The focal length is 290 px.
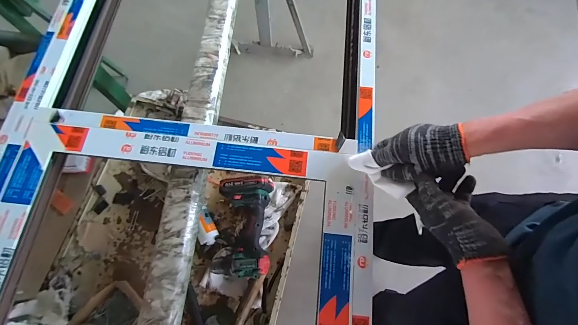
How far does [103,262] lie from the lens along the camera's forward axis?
2.332 ft

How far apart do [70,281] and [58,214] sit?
54.7cm

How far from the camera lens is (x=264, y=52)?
1.585 m

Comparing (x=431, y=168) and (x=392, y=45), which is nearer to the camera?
(x=431, y=168)

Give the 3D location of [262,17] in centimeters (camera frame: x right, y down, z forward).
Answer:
(-12.8, -69.9, 139.4)

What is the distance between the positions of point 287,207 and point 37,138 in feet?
1.717

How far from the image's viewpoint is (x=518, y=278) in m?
0.345

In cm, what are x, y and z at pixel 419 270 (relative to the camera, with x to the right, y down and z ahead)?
(46.4, 38.2, 102.4)

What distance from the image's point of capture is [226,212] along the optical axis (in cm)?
75.8

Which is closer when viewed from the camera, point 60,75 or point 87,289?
point 60,75

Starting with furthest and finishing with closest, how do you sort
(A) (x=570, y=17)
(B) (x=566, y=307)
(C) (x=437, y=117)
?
(A) (x=570, y=17), (C) (x=437, y=117), (B) (x=566, y=307)

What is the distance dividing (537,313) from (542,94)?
1.696 metres

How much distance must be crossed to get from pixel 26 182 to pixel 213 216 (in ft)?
1.249

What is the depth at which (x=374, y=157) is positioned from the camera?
0.444 metres

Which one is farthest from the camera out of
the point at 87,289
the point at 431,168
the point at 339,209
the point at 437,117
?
the point at 437,117

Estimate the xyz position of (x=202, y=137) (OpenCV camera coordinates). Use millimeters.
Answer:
(-148, -42, 495)

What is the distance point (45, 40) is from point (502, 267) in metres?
0.837

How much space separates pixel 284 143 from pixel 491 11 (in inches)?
79.37

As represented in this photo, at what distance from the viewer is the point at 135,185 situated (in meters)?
0.772

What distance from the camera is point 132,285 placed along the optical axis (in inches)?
27.61

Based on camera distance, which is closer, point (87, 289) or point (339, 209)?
point (339, 209)

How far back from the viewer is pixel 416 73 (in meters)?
1.619

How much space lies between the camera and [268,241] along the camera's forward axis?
721 millimetres
